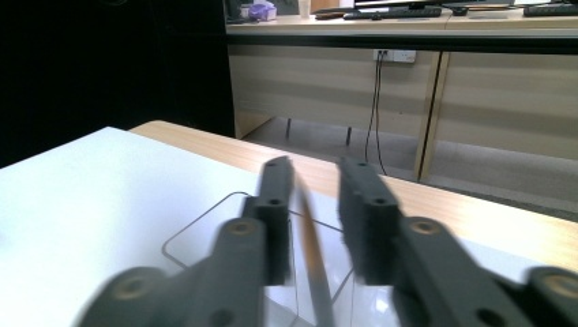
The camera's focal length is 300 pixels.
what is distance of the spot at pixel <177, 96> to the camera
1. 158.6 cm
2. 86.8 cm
1

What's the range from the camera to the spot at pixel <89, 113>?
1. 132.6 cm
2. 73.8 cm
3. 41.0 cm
1

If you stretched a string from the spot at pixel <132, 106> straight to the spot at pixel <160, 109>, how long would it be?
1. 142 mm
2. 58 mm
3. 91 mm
1

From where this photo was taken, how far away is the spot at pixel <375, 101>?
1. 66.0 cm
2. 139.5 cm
2

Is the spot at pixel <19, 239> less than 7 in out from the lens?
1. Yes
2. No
2

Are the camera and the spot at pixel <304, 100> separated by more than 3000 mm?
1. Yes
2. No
2

